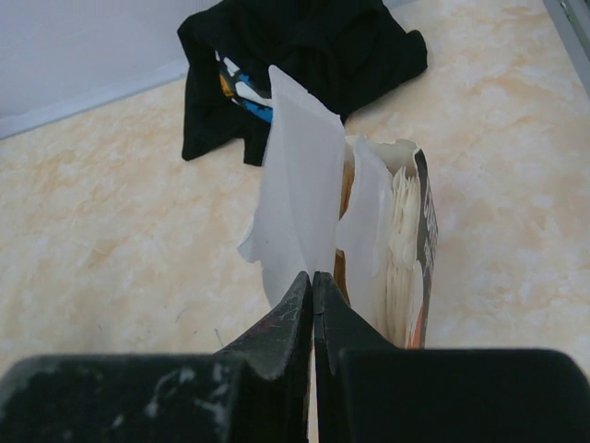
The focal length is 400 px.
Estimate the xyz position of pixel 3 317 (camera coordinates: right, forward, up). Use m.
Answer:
(-0.356, 0.512, -0.117)

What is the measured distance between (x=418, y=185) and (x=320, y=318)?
0.166 metres

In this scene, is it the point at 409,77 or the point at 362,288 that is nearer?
the point at 362,288

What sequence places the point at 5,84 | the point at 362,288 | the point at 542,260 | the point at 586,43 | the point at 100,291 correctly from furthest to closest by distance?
1. the point at 5,84
2. the point at 100,291
3. the point at 586,43
4. the point at 542,260
5. the point at 362,288

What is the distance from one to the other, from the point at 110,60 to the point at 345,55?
388mm

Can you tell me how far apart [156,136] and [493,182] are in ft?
1.386

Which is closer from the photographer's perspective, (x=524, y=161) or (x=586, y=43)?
(x=524, y=161)

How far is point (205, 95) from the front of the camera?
0.477 m

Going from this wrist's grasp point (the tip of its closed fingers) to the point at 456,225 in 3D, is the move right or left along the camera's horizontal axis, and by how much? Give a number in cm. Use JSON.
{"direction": "right", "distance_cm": 13.5}

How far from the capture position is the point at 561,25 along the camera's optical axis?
38.7cm

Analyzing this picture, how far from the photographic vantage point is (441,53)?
0.425 meters

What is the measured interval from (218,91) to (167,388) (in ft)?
1.559

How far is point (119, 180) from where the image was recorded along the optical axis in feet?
1.764

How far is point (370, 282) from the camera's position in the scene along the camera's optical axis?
8.73 inches

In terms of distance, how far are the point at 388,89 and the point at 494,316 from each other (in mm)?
240

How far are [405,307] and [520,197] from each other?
177mm

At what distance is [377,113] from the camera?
42.3 centimetres

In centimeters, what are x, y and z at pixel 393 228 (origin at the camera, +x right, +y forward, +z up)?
(6.0, 23.7, -0.4)

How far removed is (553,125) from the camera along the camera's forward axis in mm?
344

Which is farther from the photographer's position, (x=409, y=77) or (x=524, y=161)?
(x=409, y=77)

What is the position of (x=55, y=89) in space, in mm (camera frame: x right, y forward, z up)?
(-369, 646, 205)

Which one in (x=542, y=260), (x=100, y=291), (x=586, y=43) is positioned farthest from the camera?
(x=100, y=291)

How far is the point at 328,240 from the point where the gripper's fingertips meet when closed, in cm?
1.7

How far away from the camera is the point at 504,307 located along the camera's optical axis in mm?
299

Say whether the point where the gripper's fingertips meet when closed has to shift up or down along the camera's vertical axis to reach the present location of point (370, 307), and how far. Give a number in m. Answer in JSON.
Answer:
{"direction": "down", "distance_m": 0.027}

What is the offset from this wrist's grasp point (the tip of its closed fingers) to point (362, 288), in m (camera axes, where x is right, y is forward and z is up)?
(0.029, 0.068, -0.015)

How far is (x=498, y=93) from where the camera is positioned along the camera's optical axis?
14.88 inches
